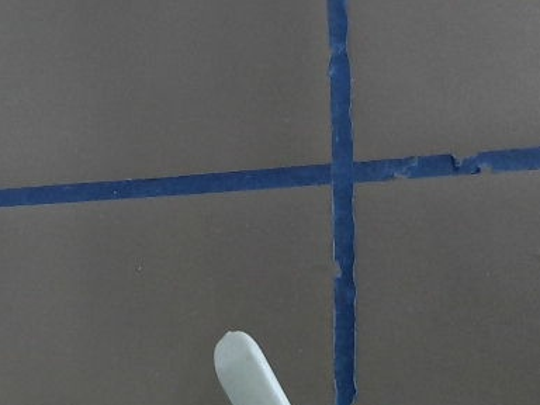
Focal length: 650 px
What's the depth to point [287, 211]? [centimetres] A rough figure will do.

About 30 cm.

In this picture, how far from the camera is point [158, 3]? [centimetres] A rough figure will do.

Close to 35 cm.

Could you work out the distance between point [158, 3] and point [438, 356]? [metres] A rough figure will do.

Straight line: 0.23 m.

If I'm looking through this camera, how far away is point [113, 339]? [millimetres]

Looks like 308 mm.

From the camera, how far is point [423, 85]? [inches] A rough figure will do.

12 in from the camera.

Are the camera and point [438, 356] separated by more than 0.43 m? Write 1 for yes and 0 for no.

0

